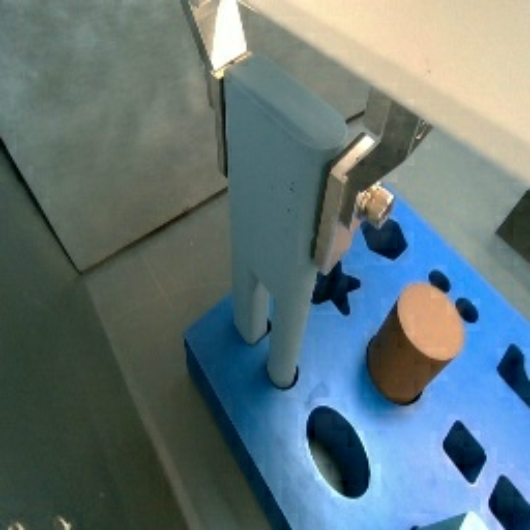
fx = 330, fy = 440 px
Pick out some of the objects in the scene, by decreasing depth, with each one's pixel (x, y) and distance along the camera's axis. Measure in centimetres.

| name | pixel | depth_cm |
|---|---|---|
| blue shape sorter board | [464, 446] | 22.2 |
| brown cylinder | [423, 332] | 18.8 |
| light blue block | [282, 137] | 11.5 |

